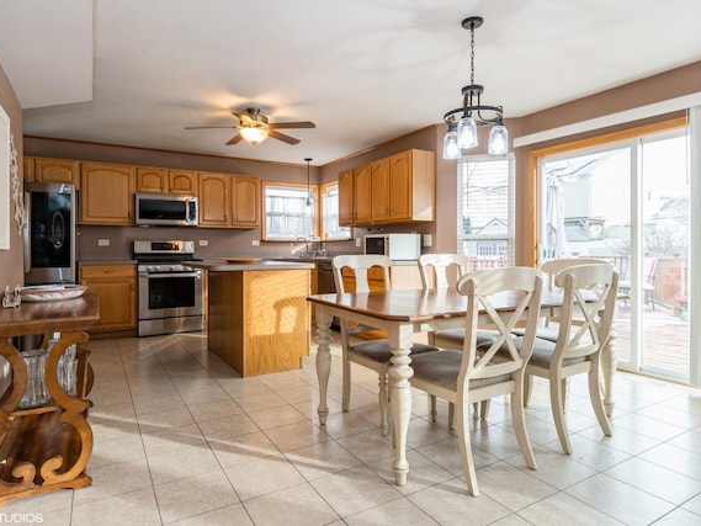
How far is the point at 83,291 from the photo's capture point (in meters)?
2.53

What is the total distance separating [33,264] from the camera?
13.7 feet

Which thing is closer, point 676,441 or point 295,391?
point 676,441

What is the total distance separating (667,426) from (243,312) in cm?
292

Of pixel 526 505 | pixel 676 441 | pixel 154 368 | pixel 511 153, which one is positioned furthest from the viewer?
pixel 511 153

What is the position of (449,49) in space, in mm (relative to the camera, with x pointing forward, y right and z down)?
(2994, 684, -1486)

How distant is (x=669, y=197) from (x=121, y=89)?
15.3ft

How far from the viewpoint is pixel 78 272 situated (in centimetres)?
470

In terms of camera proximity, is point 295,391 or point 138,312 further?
point 138,312

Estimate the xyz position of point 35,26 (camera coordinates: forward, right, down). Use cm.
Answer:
(216, -164, -122)

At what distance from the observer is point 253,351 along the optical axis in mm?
3488

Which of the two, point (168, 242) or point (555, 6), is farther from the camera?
point (168, 242)

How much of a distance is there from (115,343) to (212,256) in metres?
1.87

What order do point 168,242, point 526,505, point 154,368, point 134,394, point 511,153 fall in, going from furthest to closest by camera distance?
1. point 168,242
2. point 511,153
3. point 154,368
4. point 134,394
5. point 526,505

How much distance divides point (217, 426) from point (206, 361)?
61.8 inches

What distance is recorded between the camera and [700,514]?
5.61ft

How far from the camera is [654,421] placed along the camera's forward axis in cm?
261

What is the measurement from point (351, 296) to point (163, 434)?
135cm

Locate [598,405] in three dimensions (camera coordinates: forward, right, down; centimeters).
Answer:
(236, 134, 78)

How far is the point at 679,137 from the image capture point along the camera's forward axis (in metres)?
3.45

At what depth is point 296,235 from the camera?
6841 millimetres

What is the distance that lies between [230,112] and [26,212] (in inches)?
86.5

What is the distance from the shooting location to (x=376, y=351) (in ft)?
8.17
